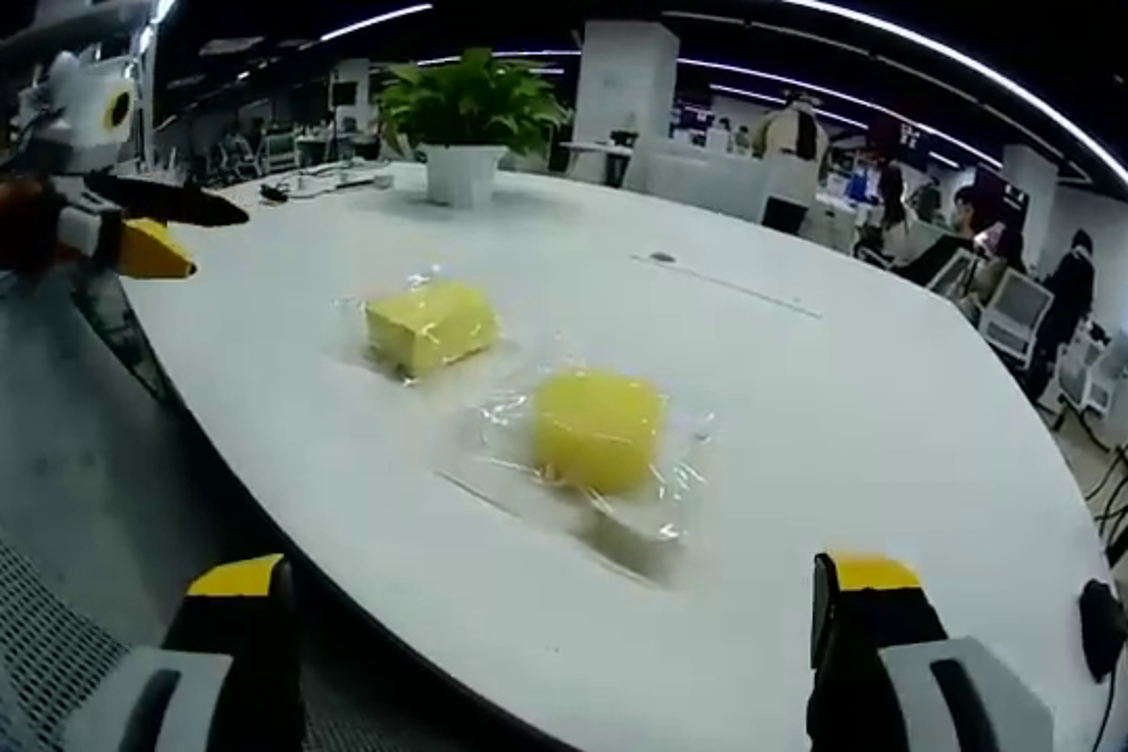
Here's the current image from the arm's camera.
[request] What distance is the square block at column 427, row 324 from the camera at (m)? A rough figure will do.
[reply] Approx. 0.31 m
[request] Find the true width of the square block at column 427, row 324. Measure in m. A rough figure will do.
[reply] Approx. 0.10 m
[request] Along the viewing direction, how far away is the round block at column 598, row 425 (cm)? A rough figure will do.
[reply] Approx. 24 cm
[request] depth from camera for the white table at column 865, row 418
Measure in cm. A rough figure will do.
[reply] Approx. 33 cm
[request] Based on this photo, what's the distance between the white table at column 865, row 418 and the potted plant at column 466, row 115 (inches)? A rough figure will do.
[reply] Approx. 30 in
